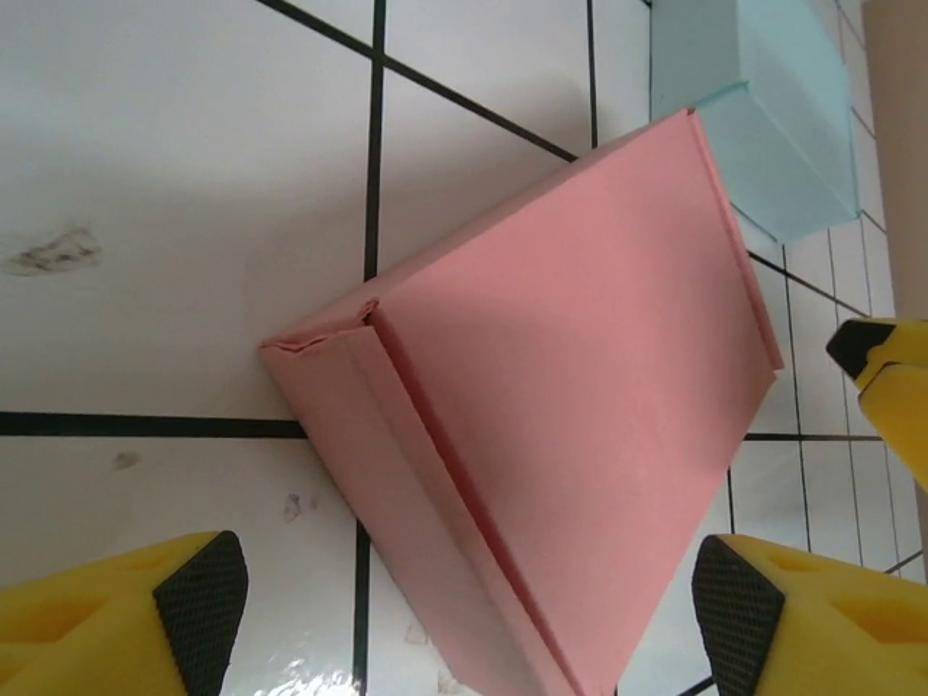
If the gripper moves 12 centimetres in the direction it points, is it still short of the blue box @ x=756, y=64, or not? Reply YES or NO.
YES
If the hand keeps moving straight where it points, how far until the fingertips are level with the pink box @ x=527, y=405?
3.0 centimetres
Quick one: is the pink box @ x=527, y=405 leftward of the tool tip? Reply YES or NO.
NO
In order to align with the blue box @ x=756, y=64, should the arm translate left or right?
right
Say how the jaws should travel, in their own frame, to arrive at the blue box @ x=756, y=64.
right by 12.0 centimetres, up by 7.4 centimetres, forward by 19.5 centimetres
